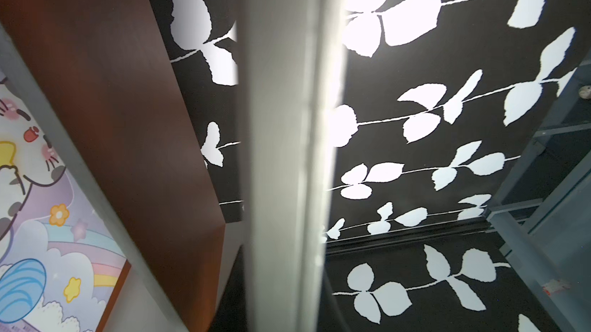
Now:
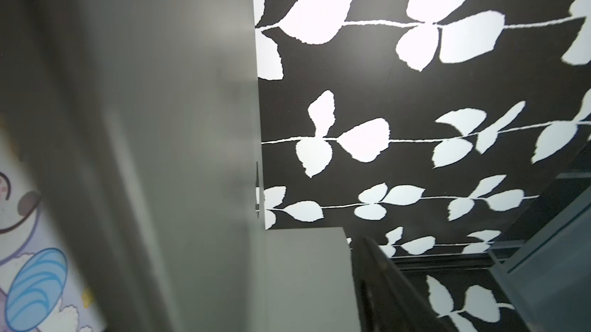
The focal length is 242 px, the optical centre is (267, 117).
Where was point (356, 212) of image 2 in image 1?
[343, 193]
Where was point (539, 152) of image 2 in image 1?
[509, 115]
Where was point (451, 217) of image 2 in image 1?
[437, 187]
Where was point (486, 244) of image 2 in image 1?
[479, 208]
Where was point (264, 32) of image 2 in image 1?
[216, 44]
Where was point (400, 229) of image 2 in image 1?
[390, 204]
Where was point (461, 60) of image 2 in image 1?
[408, 41]
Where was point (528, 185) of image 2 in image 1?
[506, 147]
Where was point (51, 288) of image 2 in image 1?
[32, 289]
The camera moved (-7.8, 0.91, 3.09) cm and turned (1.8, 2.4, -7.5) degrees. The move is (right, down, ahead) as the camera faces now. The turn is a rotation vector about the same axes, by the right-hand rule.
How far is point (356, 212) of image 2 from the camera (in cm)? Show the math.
In image 1: (343, 193)
Lens distortion: small
With the camera's turn undone = (343, 193) rotated by (-1.8, -2.4, 7.5) degrees = (322, 209)
Shift in x = 322 - 356 = -34 px
Pixels from centre = 322 - 267 = 55 px
Depth = (focal length * move right - pixels from centre * move ahead) / shift = (242 * (-7.8) - 55 * 3.09) / (-34) = (-1887.6 - 169.95) / (-34) = -2057.55 / (-34) = 60.5 cm
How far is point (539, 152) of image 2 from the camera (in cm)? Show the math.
In image 1: (509, 115)
Lens distortion: small
With the camera's turn undone = (509, 115) rotated by (-1.8, -2.4, 7.5) degrees = (488, 152)
Shift in x = 488 - 539 = -51 px
Pixels from centre = 488 - 267 = 221 px
Depth = (focal length * move right - pixels from centre * move ahead) / shift = (242 * (-7.8) - 221 * 3.09) / (-51) = (-1887.6 - 682.89) / (-51) = -2570.49 / (-51) = 50.4 cm
